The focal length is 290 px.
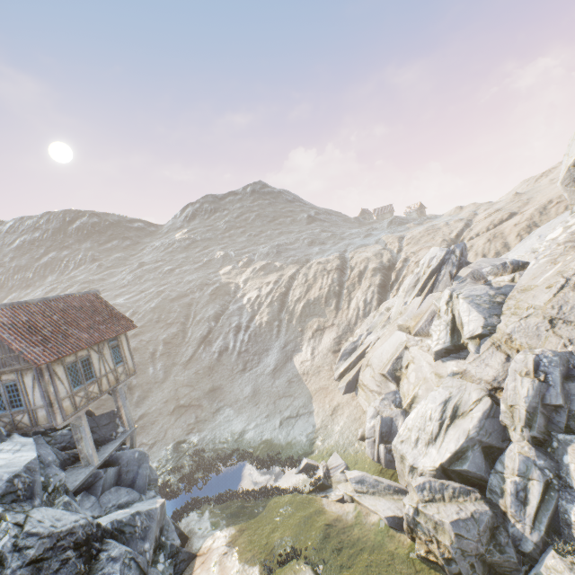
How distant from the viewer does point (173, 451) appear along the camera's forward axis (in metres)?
26.1

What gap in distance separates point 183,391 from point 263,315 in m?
15.2

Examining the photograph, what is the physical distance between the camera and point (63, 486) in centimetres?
1294

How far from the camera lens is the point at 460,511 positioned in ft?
38.0

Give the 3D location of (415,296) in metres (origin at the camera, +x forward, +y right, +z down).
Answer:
(27.08, 12.06, 0.80)

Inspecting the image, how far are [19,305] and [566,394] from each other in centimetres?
2589

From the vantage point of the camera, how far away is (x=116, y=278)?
7556 centimetres

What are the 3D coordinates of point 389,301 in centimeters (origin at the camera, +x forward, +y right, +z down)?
(3519, 1248, 170)

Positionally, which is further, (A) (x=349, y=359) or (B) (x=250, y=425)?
(A) (x=349, y=359)

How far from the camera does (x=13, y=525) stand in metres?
7.92

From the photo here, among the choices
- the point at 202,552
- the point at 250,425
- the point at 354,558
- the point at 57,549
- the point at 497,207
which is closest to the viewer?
the point at 57,549

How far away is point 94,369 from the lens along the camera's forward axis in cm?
1593

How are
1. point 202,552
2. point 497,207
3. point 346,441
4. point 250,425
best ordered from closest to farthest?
point 202,552 < point 346,441 < point 250,425 < point 497,207

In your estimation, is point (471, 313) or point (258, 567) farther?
point (471, 313)

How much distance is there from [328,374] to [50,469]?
23126mm

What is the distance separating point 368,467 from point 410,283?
58.0ft

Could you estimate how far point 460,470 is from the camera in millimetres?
13555

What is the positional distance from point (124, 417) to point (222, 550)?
9474 mm

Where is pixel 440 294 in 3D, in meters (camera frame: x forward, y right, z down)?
(24.23, 12.91, 0.57)

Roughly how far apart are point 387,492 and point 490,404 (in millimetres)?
7401

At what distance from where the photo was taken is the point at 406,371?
2214cm

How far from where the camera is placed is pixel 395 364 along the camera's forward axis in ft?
76.9

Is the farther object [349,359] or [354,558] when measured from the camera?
[349,359]
